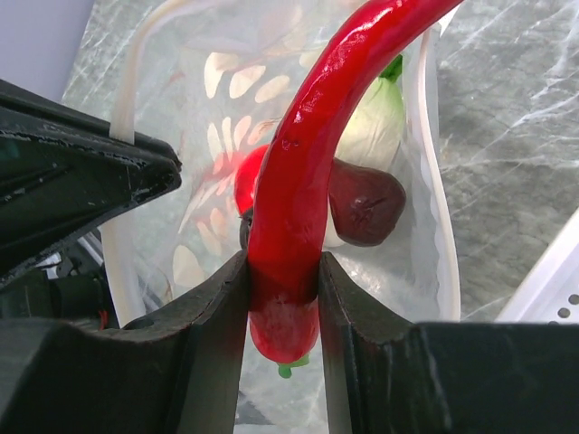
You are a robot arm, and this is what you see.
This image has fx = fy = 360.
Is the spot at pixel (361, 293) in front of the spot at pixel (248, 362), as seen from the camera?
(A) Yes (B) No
A
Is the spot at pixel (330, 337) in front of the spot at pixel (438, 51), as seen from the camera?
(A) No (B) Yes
B
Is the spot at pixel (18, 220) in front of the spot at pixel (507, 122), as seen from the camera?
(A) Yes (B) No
A
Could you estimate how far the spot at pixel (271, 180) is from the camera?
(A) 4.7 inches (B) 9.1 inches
A
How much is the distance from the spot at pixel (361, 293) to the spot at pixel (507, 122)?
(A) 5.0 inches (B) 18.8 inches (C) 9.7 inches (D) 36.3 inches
C
